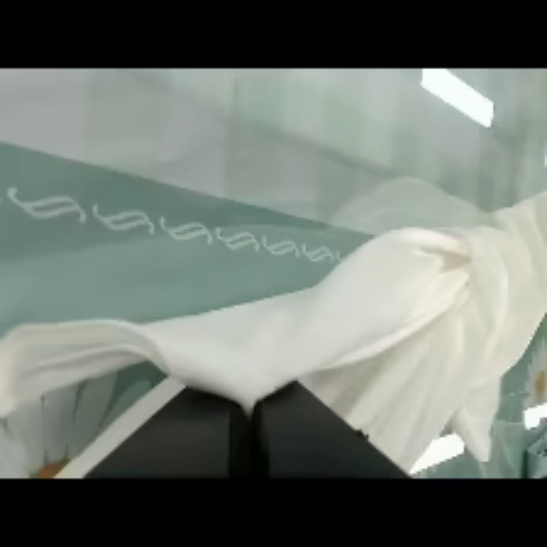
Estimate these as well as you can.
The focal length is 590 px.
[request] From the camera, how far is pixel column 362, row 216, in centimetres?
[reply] 38.3 cm
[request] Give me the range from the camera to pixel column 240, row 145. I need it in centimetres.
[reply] 29.5 cm
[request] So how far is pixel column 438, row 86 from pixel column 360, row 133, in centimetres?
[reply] 11.8 cm
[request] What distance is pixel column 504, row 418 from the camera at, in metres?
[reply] 0.601 m
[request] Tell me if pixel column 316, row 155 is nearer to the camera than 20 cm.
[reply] no
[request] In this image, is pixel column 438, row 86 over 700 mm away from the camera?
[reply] no
